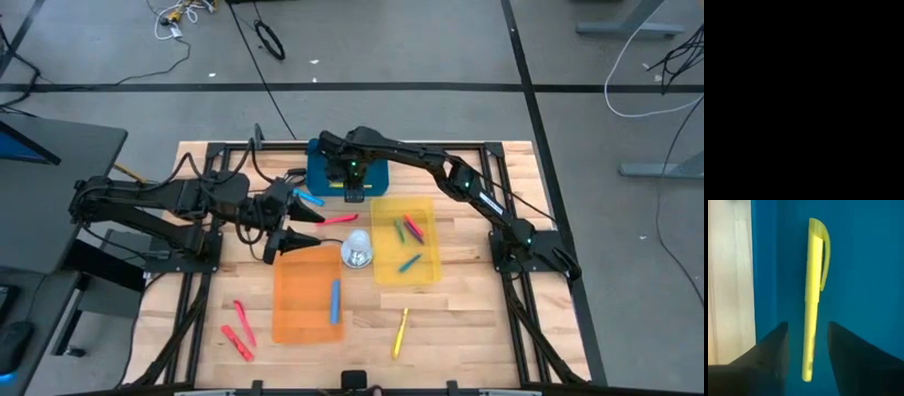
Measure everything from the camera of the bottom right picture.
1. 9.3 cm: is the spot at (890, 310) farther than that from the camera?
Yes.
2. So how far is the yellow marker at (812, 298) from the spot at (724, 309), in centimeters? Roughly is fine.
8
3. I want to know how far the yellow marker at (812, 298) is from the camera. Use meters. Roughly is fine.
0.14
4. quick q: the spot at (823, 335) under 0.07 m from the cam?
No.
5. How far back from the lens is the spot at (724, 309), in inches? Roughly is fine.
6
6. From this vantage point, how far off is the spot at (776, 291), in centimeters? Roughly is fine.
15
